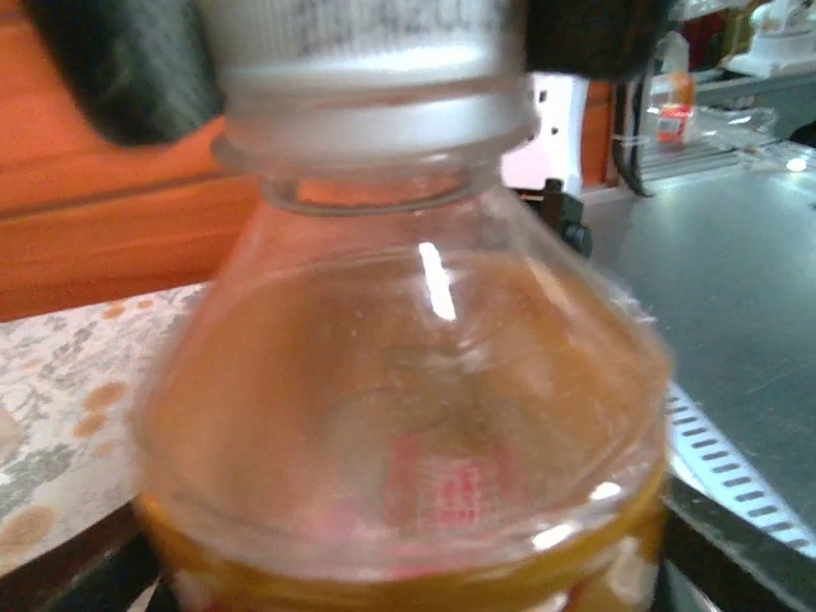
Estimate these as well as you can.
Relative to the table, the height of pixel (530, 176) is 162 mm.
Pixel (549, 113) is 206 mm above the table.
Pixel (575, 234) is 125 mm above the table.
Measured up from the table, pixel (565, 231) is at 128 mm.
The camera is 301 mm above the table.
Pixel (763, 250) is 0 mm above the table.
